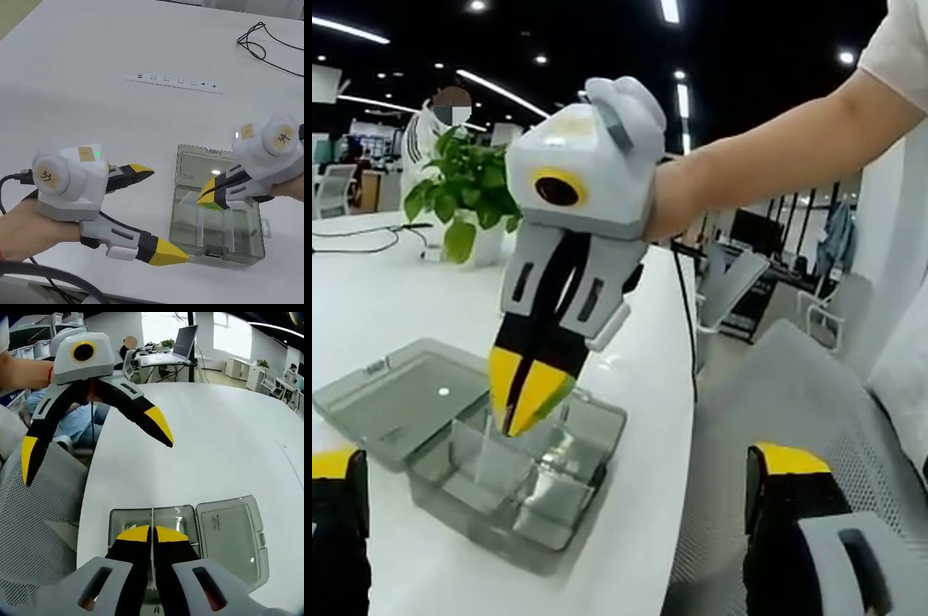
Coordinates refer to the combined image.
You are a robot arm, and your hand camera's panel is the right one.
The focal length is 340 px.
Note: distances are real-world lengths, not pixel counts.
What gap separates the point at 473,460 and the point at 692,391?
31.4cm

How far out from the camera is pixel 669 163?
23.9cm

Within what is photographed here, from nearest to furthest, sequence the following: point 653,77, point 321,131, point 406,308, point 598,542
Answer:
point 598,542 → point 406,308 → point 321,131 → point 653,77

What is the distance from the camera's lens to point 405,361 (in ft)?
0.926

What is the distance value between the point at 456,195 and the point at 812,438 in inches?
27.32

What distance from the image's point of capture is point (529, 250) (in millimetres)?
196

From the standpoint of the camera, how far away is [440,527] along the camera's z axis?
166 millimetres

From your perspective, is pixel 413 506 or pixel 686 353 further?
pixel 686 353

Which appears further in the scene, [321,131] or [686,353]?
[321,131]

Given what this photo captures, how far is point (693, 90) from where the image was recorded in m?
3.934

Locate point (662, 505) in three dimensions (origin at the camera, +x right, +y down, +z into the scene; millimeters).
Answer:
(43, 166, 251)

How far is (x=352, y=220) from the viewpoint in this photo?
31.80 inches

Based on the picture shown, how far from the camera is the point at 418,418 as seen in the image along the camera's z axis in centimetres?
22.1

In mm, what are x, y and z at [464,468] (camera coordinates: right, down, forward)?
(-117, 129, 223)

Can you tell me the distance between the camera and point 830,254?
2423mm

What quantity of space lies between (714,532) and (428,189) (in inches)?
29.03

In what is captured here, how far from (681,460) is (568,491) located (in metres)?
0.127

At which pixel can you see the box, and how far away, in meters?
(515, 515), 0.200 meters
